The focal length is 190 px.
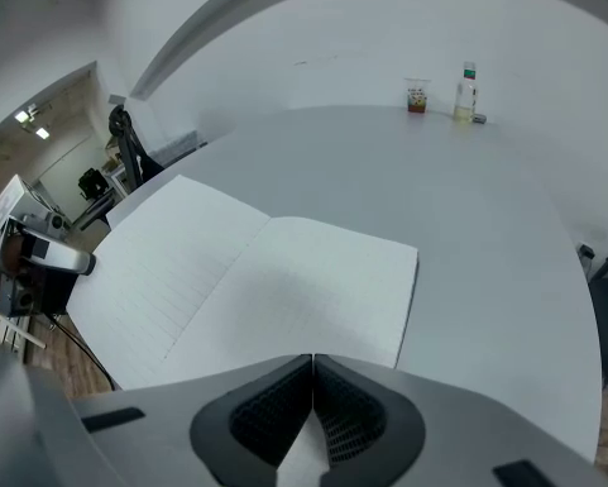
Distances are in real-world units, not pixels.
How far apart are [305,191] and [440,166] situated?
21.4 centimetres

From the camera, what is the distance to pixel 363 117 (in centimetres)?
55.1

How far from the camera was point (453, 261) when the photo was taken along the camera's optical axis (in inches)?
5.20

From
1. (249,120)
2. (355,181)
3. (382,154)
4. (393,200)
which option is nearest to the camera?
(393,200)

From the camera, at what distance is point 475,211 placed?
0.167 metres

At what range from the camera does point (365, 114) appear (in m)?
0.585

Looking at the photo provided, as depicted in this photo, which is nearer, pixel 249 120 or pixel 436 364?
pixel 436 364

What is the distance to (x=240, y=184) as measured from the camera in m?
0.310

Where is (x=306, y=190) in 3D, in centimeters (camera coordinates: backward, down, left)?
(-24.9, -7.0, -0.3)

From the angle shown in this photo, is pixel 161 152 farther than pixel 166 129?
No

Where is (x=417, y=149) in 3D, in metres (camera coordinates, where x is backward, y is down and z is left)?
(-0.305, -0.175, -0.205)

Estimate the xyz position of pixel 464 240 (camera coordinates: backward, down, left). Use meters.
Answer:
(-0.144, -0.005, -0.146)

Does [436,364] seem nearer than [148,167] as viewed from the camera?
Yes

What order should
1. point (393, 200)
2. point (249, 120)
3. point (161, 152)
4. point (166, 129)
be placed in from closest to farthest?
point (393, 200)
point (249, 120)
point (161, 152)
point (166, 129)

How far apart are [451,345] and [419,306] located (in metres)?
0.033

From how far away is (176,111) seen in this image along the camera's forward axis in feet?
4.869

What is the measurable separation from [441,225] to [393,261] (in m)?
0.073

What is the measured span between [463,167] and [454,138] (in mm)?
184

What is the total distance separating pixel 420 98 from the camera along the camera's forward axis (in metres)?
0.531

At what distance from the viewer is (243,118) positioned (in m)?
1.174

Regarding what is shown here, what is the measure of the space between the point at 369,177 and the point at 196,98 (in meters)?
1.741

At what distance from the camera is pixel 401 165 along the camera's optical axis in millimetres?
266

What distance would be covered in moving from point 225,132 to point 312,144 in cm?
132.2
